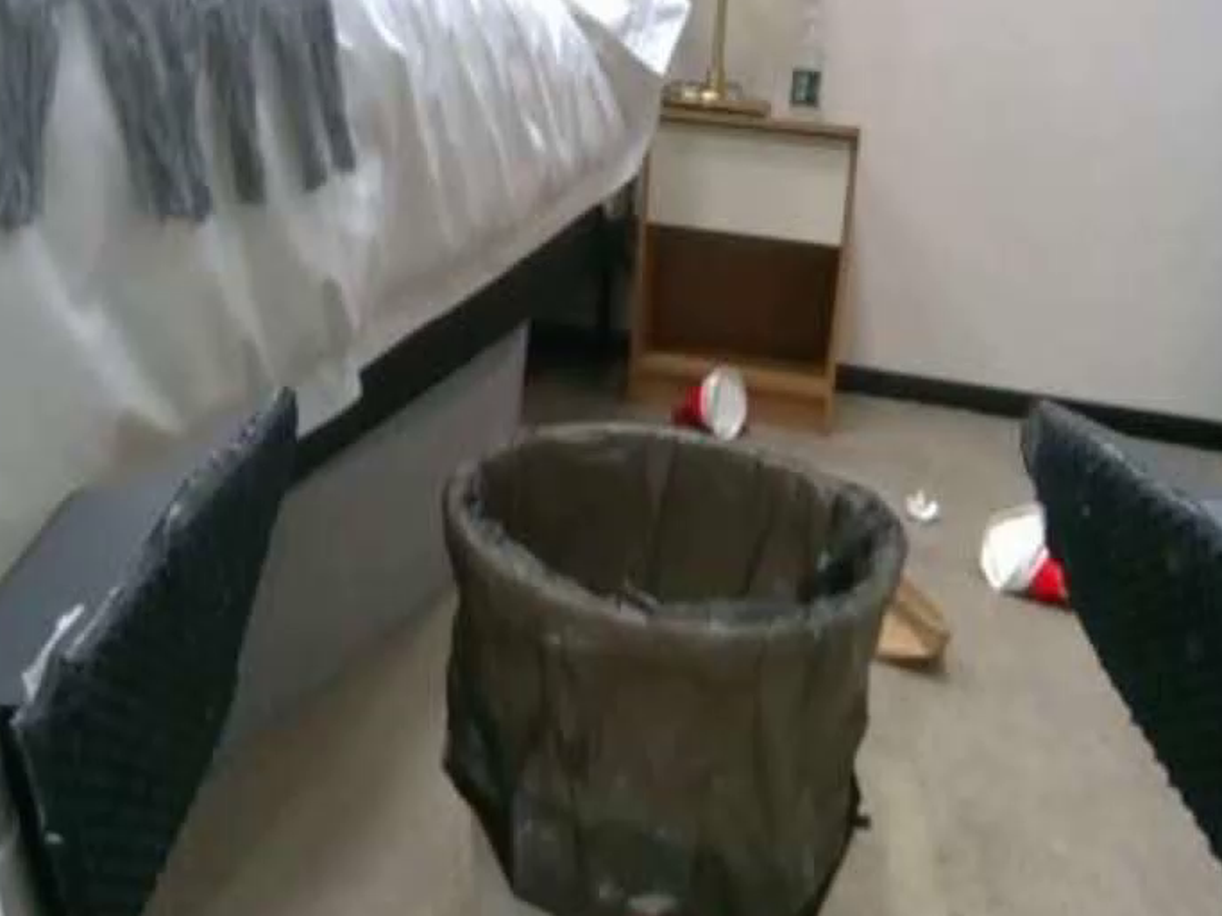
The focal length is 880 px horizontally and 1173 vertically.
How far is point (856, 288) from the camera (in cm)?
181.4
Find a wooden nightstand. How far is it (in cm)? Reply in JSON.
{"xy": [750, 197], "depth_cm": 153.0}
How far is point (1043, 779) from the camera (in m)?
0.778
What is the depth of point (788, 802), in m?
0.391
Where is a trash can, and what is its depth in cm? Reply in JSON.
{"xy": [612, 532], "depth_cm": 59.3}
